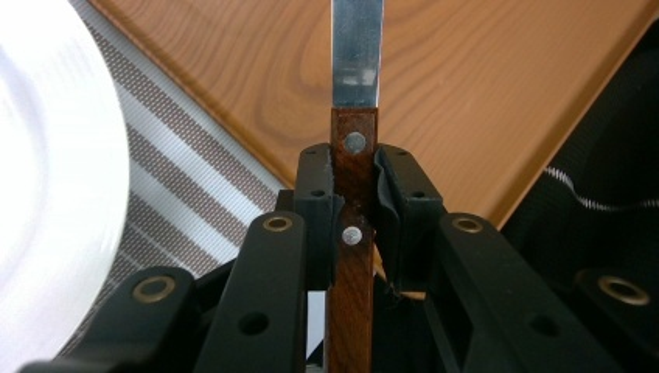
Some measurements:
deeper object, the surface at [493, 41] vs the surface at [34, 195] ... surface at [493, 41]
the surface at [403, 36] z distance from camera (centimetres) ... 19.9
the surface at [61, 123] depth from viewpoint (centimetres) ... 13.0
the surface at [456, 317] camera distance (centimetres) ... 6.8
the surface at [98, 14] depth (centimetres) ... 15.4
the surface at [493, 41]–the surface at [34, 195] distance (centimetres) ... 26.2
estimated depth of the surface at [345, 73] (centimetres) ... 9.6
